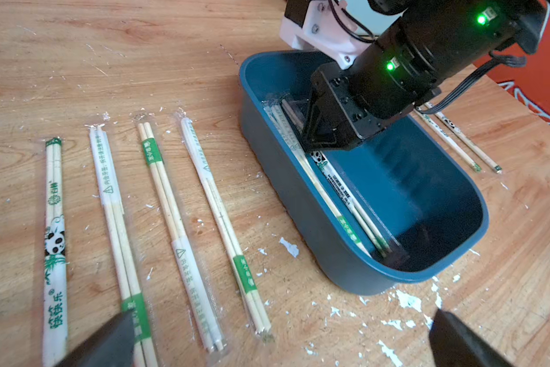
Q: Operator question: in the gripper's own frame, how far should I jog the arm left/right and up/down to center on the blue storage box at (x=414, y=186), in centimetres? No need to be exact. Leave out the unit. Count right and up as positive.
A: [14, -8]
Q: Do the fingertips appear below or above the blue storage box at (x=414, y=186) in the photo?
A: below
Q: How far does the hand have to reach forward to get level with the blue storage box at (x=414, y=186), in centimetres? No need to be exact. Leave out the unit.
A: 21
